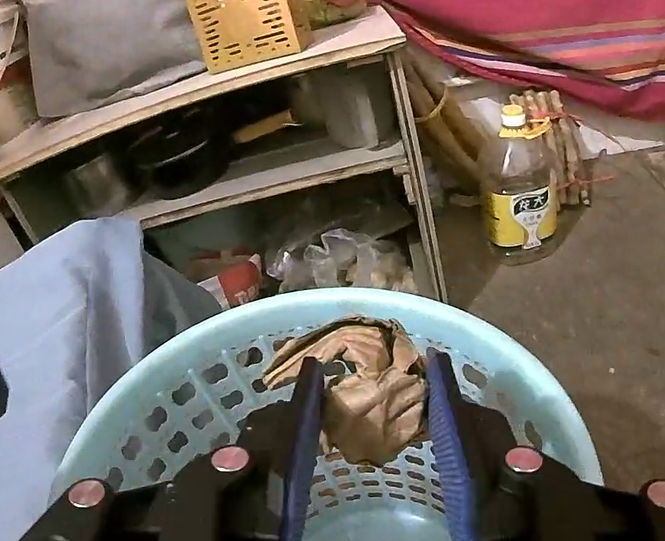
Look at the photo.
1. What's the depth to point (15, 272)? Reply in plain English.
Relative to the camera, point (15, 272) sits at a depth of 463 mm.
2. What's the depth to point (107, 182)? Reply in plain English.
Relative to the camera, point (107, 182) sits at a depth of 849 mm.
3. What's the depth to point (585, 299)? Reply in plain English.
Relative to the camera, point (585, 299) sits at a depth of 872 mm.
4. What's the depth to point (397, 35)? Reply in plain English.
Relative to the camera, point (397, 35) sits at a depth of 588 mm.
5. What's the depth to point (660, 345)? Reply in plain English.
Relative to the camera, point (660, 345) sits at a depth of 734 mm.
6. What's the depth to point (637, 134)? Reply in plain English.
Relative to the camera, point (637, 134) sits at a depth of 1149 mm.
